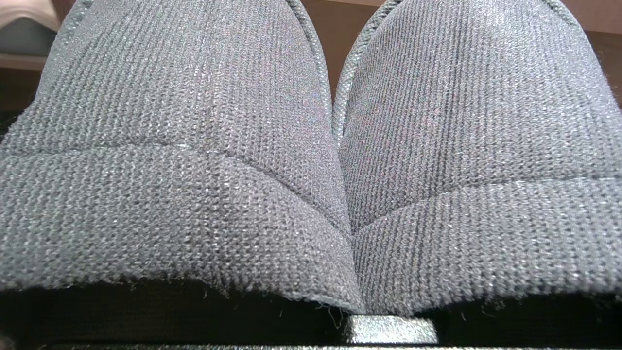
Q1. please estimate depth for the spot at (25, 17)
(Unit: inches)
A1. 23.9 inches

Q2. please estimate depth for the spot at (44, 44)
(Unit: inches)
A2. 24.8 inches

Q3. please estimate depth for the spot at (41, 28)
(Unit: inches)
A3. 24.5 inches

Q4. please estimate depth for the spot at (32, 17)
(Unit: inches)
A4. 23.9 inches

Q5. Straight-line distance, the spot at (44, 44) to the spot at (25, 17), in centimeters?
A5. 5.0 centimeters

